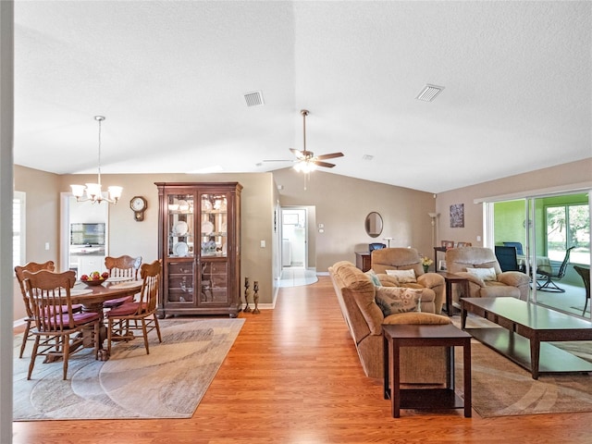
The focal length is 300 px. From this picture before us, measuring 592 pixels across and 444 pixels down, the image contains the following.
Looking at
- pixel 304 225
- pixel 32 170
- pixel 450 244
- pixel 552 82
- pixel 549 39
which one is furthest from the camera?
pixel 304 225

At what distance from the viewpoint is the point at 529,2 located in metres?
1.94

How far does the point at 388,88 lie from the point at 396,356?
104 inches

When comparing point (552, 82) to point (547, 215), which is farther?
point (547, 215)

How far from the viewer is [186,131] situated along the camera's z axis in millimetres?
4035

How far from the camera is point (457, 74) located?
280 centimetres

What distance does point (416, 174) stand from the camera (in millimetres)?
6926

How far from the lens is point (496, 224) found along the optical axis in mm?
6301

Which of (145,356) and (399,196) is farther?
(399,196)

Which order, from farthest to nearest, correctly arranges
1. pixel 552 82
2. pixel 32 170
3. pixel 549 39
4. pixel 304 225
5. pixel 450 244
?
pixel 304 225 > pixel 450 244 > pixel 32 170 > pixel 552 82 > pixel 549 39

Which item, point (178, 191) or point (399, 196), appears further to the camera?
point (399, 196)

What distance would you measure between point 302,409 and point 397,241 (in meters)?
7.09

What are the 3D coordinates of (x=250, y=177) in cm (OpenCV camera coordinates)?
(-81, -79, 525)

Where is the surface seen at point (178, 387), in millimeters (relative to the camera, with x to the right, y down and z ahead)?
(-1025, 1435, 2594)

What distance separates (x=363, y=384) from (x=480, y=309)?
5.49 ft

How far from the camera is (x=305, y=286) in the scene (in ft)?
23.1

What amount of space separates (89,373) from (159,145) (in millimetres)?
2950

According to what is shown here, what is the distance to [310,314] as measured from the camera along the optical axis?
4.77m

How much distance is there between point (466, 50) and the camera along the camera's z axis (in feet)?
7.99

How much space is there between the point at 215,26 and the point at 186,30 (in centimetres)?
22

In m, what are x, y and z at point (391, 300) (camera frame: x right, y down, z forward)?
(0.87, 0.71, 2.71)

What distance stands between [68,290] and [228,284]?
2.24 metres

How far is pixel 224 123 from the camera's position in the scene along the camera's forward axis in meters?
4.02
